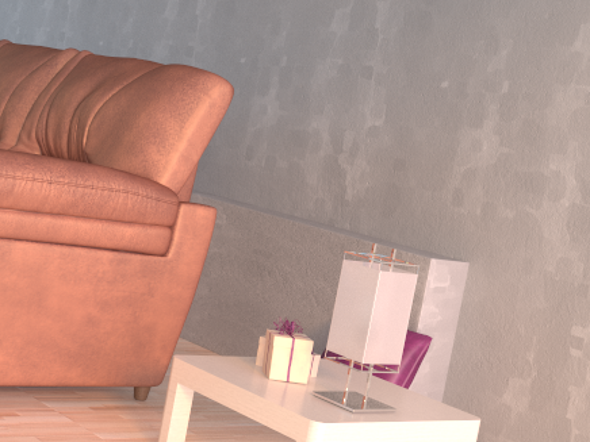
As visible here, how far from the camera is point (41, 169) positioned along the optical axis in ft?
9.63

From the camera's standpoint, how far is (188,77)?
3.33 meters

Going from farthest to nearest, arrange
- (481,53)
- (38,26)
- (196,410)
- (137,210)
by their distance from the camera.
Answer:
(38,26)
(481,53)
(196,410)
(137,210)

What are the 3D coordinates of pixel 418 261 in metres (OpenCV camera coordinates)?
(0.37, 0.12, 3.63)

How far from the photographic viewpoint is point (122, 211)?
3.11m

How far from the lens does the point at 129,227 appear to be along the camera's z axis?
315cm

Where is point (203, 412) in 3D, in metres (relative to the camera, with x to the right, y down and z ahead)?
(-0.26, 0.54, 3.41)

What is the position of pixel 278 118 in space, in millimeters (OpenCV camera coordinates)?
(-63, -382, 4444)

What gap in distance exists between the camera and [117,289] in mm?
3192

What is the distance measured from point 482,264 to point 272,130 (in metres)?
1.12

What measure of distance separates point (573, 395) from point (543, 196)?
0.58 metres

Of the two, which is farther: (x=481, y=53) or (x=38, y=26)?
(x=38, y=26)

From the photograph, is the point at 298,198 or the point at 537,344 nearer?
the point at 537,344

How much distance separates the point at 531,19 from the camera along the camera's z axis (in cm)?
362

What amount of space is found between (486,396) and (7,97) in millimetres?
1783

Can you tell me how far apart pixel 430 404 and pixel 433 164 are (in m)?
1.12

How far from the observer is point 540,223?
3528 mm

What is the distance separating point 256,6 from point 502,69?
1260 millimetres

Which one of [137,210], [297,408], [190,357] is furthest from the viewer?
[137,210]

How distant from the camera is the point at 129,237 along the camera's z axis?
3157mm

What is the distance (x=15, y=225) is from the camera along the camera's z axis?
2.93m

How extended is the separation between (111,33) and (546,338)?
2700 millimetres

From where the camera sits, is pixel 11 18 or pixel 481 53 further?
pixel 11 18
